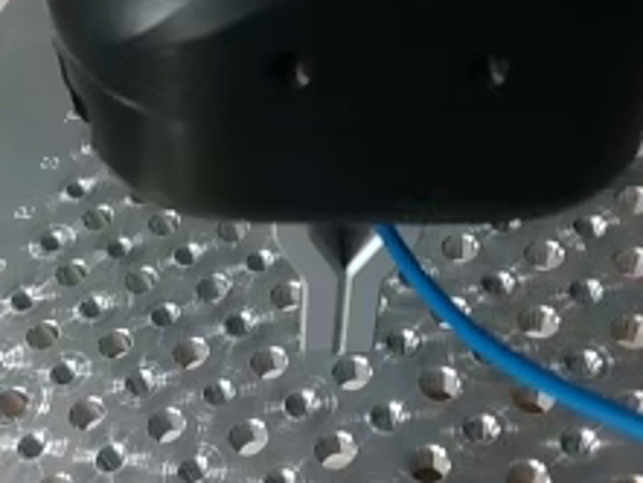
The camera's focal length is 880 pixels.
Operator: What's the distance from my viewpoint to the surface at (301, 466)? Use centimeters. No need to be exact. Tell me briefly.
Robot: Measured from the camera, the surface at (301, 466) is 19 cm away.
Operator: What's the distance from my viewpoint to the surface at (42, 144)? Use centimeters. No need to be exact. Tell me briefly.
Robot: Measured from the camera, the surface at (42, 144) is 27 cm away.
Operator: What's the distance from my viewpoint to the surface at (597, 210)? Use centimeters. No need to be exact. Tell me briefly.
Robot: Measured from the camera, the surface at (597, 210) is 23 cm away.
